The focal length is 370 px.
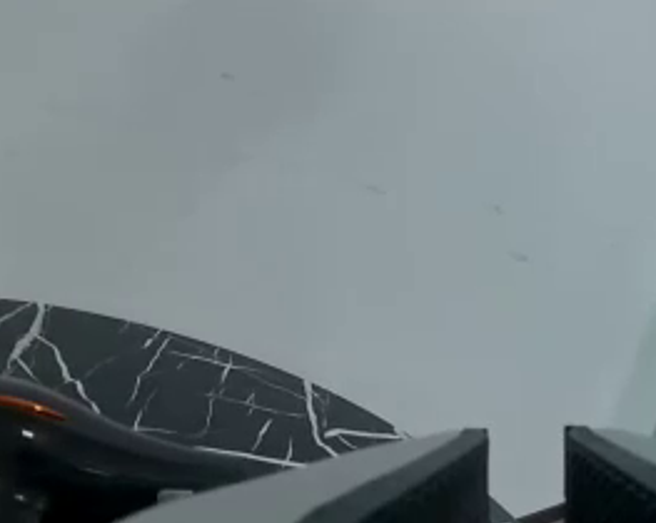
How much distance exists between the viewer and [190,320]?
1.980 ft

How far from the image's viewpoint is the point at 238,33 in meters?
0.523

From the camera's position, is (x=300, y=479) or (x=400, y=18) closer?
(x=300, y=479)

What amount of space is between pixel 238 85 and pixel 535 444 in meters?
1.120

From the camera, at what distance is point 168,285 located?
0.585 meters

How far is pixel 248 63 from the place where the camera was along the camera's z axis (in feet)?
1.766

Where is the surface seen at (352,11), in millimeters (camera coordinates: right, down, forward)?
(9, -385, 544)

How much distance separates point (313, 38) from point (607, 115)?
0.705m

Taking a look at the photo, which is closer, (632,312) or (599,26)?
(599,26)

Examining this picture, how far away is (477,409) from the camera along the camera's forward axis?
81.7cm

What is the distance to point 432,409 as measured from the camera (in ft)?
2.560

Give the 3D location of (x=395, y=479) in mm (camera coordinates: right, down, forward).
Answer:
(11, 48, 78)

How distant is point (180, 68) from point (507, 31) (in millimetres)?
561

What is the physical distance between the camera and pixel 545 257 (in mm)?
758

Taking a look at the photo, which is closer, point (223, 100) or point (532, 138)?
point (223, 100)

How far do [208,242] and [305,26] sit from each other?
1.119 ft

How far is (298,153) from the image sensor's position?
589mm
